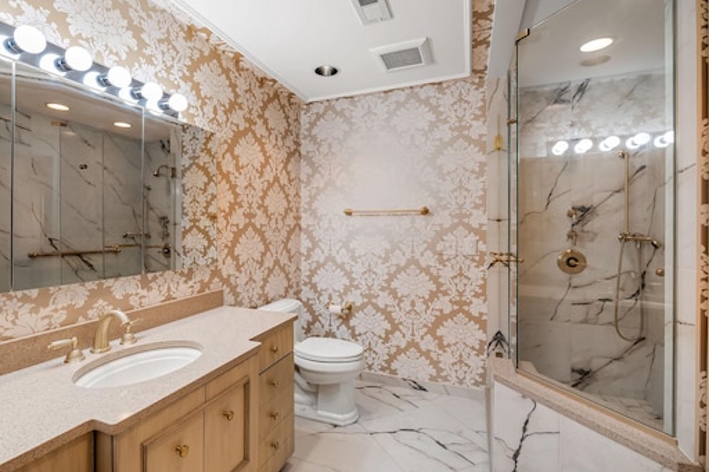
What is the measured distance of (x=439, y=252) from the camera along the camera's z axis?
2.74m

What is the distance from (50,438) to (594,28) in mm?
2619

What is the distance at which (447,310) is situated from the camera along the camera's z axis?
8.96 feet

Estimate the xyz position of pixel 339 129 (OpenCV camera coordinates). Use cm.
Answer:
(-14, -91, 296)

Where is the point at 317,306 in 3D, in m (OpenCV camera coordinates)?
(-0.34, 0.61, 3.03)

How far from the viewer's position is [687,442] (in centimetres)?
114

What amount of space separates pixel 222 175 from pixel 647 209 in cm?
240

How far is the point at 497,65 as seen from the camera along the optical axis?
7.96ft

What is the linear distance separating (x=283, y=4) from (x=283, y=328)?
5.32 ft

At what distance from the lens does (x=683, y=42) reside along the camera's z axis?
3.82 feet

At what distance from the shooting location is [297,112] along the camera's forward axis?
299 centimetres

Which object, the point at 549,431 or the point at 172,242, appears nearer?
the point at 549,431

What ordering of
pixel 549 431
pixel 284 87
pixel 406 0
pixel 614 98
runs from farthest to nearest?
pixel 284 87
pixel 614 98
pixel 406 0
pixel 549 431

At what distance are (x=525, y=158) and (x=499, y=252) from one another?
0.69 m

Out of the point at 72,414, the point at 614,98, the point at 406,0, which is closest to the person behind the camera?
the point at 72,414

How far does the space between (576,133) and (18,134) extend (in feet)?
9.17

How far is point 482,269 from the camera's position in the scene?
266cm

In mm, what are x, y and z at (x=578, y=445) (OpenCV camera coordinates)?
(779, 737, 1320)

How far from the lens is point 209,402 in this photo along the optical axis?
1.16m

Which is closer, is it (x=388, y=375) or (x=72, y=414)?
(x=72, y=414)

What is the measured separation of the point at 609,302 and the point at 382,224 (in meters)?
1.52

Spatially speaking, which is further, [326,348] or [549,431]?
[326,348]

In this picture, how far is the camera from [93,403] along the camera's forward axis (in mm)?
894
